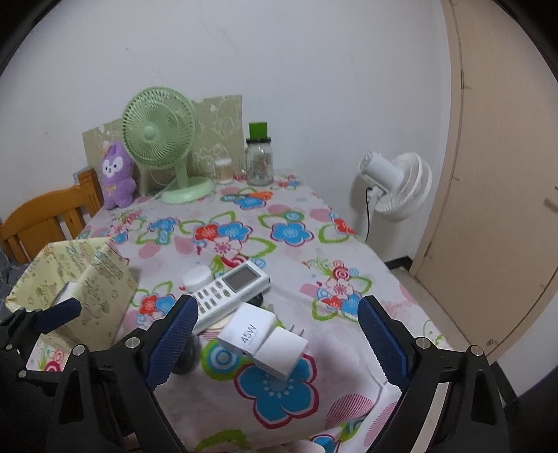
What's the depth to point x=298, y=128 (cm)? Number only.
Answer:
68.3
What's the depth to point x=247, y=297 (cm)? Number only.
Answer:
25.2
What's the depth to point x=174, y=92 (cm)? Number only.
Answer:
36.0
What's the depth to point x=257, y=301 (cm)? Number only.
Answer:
25.9
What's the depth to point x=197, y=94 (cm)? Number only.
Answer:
53.5
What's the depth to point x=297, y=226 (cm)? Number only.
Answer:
42.8
